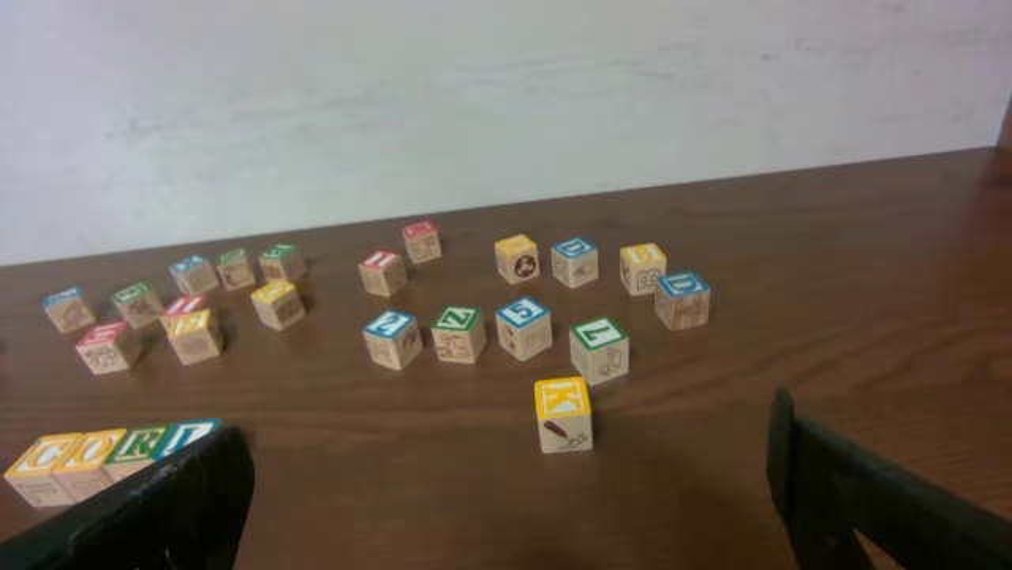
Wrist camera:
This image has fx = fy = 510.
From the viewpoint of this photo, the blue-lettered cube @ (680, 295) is 36.7 centimetres away.
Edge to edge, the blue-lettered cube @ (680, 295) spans 3.8 centimetres.
